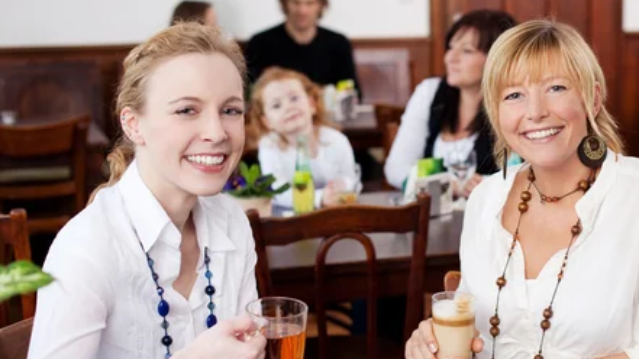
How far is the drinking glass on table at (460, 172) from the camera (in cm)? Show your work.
Edge pixels: (473, 149), (453, 201)
Real size ~ 16.8 cm
Apparent size = sqrt((473 - 453)**2 + (201 - 149)**2) = 56 px
Focal length ~ 1180 px
Depth = focal length * real size / apparent size = 1180 * 16.8 / 56 = 354.0 cm
